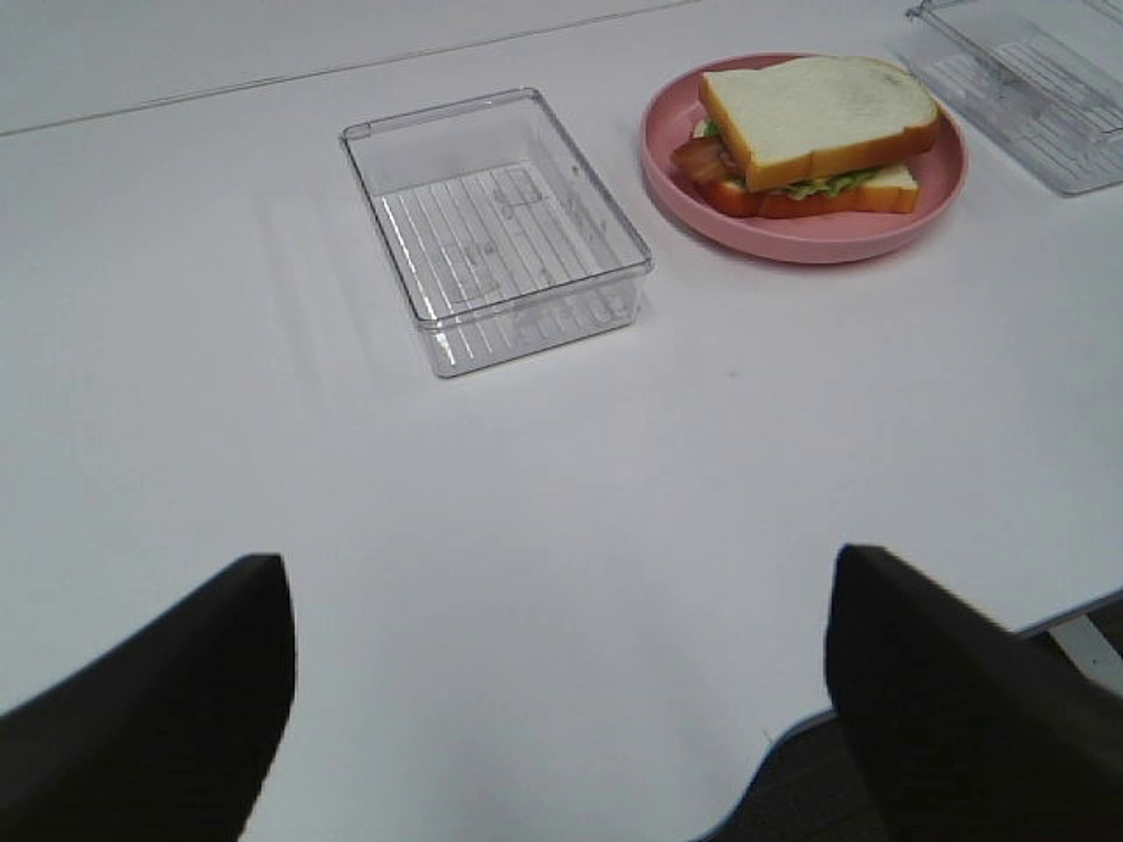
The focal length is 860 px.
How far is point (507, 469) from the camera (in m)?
0.434
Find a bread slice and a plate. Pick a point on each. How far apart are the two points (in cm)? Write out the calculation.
Bread slice: at (816, 114), depth ≈ 54.4 cm
Plate: at (836, 237), depth ≈ 53.9 cm
Offset across the image ≈ 7.8 cm
Depth offset = 54.4 - 53.9 = 0.5 cm
Distance = √(offset across the image² + depth offset²) = √(7.8² + 0.5²) = 7.8 cm
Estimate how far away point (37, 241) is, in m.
0.550
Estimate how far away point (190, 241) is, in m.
0.550
